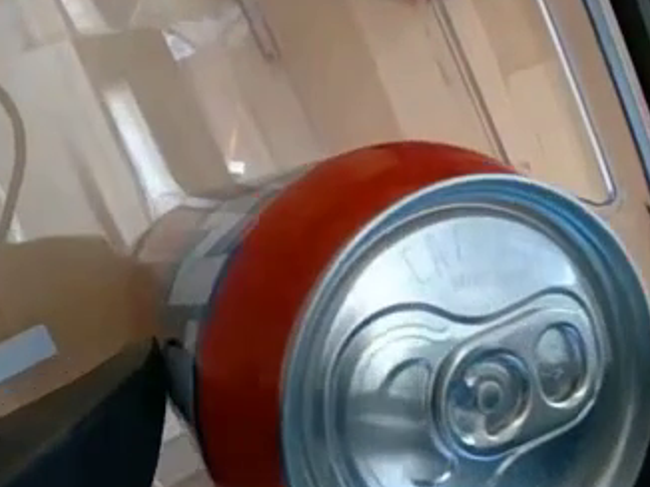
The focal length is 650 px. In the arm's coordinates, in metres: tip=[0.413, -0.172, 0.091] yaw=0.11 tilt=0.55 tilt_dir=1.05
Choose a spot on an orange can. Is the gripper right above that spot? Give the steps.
Orange can: at (433, 380)
Spot straight below the gripper: (388, 383)
Offset right in the picture: about -0.008 m (measured parallel to the ground, though from here the point appears right of the landing spot)
Offset up in the picture: about 0.003 m
Picture right, in the arm's axes = (cos(yaw), sin(yaw)) = (cos(0.11), sin(0.11)) = (0.994, 0.110)
Picture up, in the arm's axes = (-sin(yaw), cos(yaw)) = (-0.110, 0.994)
Move = offset right * picture right + offset up * picture up = -0.008 * (0.994, 0.110) + 0.003 * (-0.110, 0.994) = (-0.008, 0.002) m
Goal = tip + move = (0.413, -0.172) + (-0.008, 0.002) = (0.405, -0.170) m
Distance to move = sqrt((-0.008)^2 + 0.002^2) = 0.008 m
Lined up (within 0.02 m)? 0.008 < 0.02, so yes
